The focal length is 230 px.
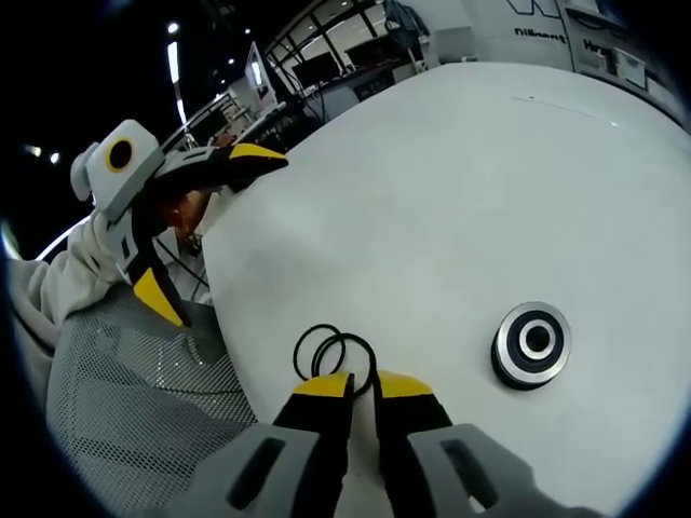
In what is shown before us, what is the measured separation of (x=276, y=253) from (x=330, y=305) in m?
0.11

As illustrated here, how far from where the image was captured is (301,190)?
316 millimetres

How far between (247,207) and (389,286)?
13.72 inches

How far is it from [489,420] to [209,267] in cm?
39.9

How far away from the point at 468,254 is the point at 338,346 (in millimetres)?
108

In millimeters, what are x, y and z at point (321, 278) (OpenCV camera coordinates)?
(-30, 12, 190)

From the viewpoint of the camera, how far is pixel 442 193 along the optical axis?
187 millimetres

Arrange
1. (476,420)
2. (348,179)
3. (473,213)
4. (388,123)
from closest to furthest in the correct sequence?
(476,420) < (473,213) < (348,179) < (388,123)

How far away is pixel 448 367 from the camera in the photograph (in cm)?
10.8

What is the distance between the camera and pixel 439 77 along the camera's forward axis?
1.632 ft

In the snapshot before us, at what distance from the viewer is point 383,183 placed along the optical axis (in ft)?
0.77

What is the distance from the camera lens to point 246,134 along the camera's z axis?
0.52 meters

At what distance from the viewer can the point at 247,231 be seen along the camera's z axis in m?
0.32

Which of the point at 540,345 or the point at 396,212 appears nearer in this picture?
the point at 540,345

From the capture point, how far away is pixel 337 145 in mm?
378

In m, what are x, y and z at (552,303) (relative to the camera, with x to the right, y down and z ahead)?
(0.114, 0.023, 0.096)

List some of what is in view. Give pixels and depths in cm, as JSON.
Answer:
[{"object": "white table", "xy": [454, 183], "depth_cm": 18.9}, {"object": "metal wheel", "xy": [531, 343], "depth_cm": 7.9}]

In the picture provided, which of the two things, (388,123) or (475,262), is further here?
(388,123)
